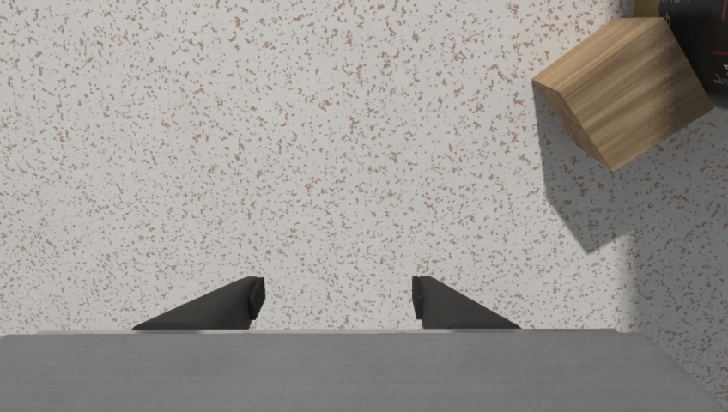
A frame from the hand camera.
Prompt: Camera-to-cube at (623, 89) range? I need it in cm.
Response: 12.3 cm

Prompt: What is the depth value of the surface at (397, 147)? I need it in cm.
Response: 16.5 cm

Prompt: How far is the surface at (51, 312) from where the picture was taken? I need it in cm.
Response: 21.2 cm

